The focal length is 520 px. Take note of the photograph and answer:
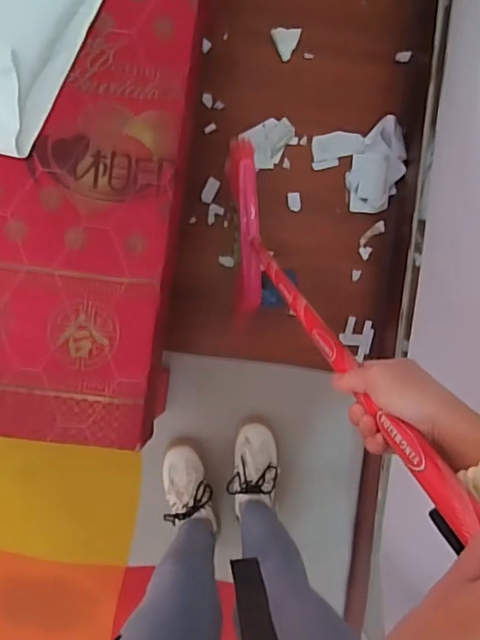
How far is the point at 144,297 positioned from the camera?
0.798m

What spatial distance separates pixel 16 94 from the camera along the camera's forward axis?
78.2 centimetres

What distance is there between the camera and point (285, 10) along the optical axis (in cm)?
117.5

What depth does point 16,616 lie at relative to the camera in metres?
1.168

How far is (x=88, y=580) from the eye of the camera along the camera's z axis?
1.182 m

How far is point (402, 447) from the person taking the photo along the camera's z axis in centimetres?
34.7

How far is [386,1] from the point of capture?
1.174 m

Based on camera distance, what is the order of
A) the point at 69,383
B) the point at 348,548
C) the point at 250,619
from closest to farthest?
1. the point at 250,619
2. the point at 69,383
3. the point at 348,548

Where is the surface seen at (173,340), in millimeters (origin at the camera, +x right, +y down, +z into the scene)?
(-156, 49, 1226)

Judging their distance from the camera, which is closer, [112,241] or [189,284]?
[112,241]

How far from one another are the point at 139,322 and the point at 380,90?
77.9 centimetres

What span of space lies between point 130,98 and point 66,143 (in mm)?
120

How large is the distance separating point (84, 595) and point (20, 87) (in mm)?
1038

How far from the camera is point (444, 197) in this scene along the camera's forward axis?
0.760 metres

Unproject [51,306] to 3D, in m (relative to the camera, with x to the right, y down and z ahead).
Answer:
(-0.283, -0.019, 0.793)

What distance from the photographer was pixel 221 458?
1.206m

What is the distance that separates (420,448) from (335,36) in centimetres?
110.8

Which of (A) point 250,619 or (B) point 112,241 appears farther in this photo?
(B) point 112,241

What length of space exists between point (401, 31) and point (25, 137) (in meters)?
0.860

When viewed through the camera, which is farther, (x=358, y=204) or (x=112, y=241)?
(x=358, y=204)

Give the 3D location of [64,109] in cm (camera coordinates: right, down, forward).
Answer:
(-26.9, -32.2, 81.5)

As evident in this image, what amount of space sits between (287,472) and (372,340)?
364 millimetres

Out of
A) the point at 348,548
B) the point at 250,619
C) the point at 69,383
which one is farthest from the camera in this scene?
the point at 348,548
